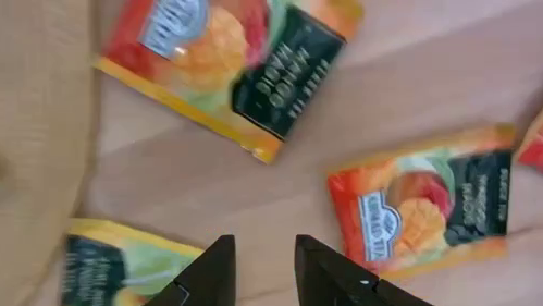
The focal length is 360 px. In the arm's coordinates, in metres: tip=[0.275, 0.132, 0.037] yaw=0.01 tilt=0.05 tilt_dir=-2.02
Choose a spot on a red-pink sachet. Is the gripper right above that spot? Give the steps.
Red-pink sachet: pixel (422, 212)
Going straight down, the gripper lands at: (265, 192)
Offset right in the picture ≈ 0.068 m
Offset up in the picture ≈ -0.008 m
Picture right, in the arm's axes = (cos(yaw), sin(yaw)) = (cos(0.01), sin(0.01)) = (1.000, 0.010)
Picture up, in the arm's axes = (-sin(yaw), cos(yaw)) = (-0.010, 1.000)
Move = offset right * picture right + offset up * picture up = 0.068 * (1.000, 0.010) + (-0.008) * (-0.010, 1.000) = (0.068, -0.007) m
Target = tip + move = (0.275, 0.132) + (0.068, -0.007) = (0.343, 0.125) m
Length of the move = sqrt(0.068^2 + (-0.007)^2) = 0.068 m
Lined up (within 0.02 m)? 0.068 >= 0.02, so no
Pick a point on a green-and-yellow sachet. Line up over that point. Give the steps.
Green-and-yellow sachet: pixel (111, 277)
Going straight down, the gripper lands at: (265, 192)
Offset right in the picture ≈ -0.071 m
Offset up in the picture ≈ -0.041 m
Picture right, in the arm's axes = (cos(yaw), sin(yaw)) = (cos(0.01), sin(0.01)) = (1.000, 0.010)
Picture up, in the arm's axes = (-sin(yaw), cos(yaw)) = (-0.010, 1.000)
Move = offset right * picture right + offset up * picture up = -0.071 * (1.000, 0.010) + (-0.041) * (-0.010, 1.000) = (-0.071, -0.042) m
Target = tip + move = (0.275, 0.132) + (-0.071, -0.042) = (0.204, 0.090) m
Length of the move = sqrt((-0.071)^2 + (-0.042)^2) = 0.082 m
Lined up before the move (within 0.02 m)? 0.082 >= 0.02, so no
